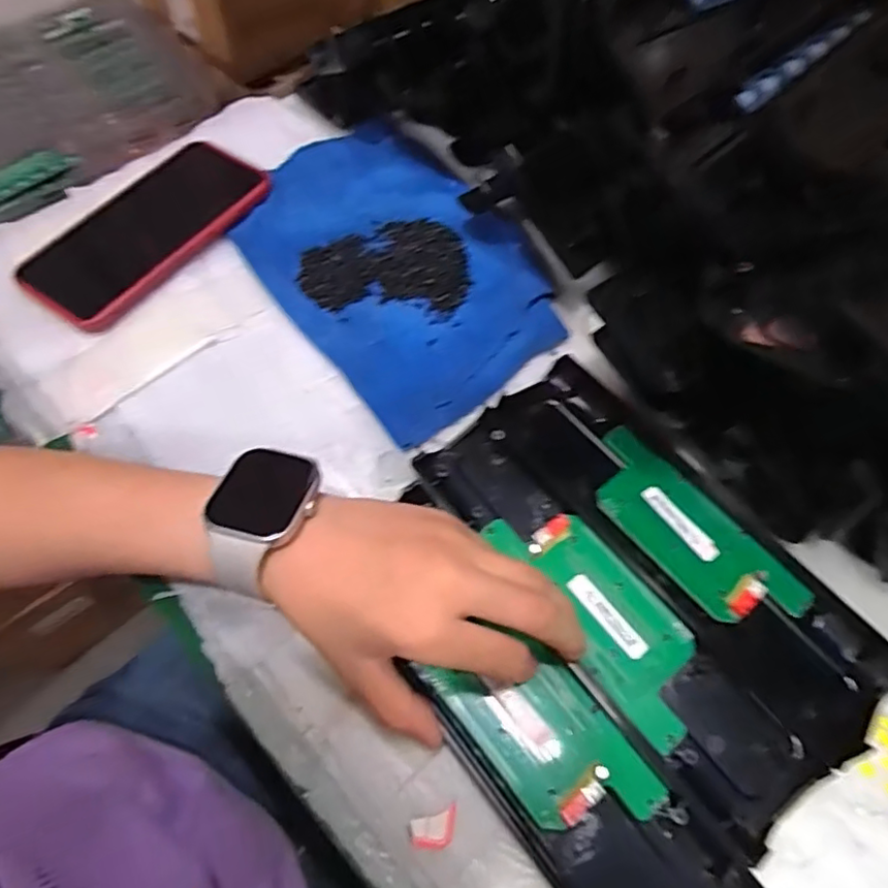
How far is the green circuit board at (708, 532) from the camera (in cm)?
34.5
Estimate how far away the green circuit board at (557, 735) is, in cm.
29.8
